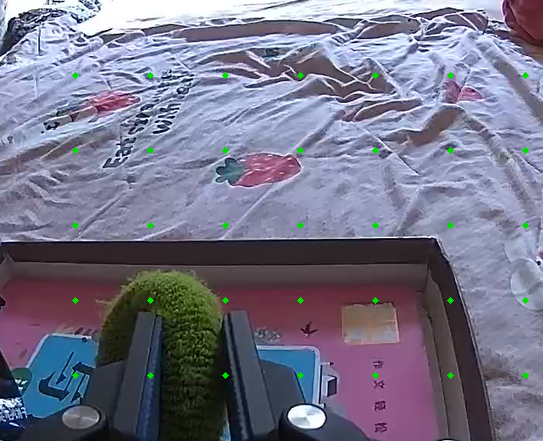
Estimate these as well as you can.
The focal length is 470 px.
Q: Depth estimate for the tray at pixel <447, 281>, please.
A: 24.8 centimeters
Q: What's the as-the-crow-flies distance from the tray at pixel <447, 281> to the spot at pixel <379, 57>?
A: 45.7 centimeters
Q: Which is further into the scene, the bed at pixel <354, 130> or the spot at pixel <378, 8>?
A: The spot at pixel <378, 8>
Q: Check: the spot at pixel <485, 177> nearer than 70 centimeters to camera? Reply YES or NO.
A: YES
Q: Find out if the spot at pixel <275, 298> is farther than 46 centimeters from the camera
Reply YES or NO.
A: NO
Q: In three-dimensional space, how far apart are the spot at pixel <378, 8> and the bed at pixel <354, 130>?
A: 53.3 centimeters
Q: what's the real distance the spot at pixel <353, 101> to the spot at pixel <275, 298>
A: 31.6 centimeters
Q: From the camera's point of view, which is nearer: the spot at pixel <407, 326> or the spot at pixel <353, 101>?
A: The spot at pixel <407, 326>
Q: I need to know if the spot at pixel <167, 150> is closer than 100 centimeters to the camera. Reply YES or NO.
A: YES
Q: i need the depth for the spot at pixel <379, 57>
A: 62.1 centimeters
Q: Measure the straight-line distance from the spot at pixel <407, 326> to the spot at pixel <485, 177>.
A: 19.1 centimeters
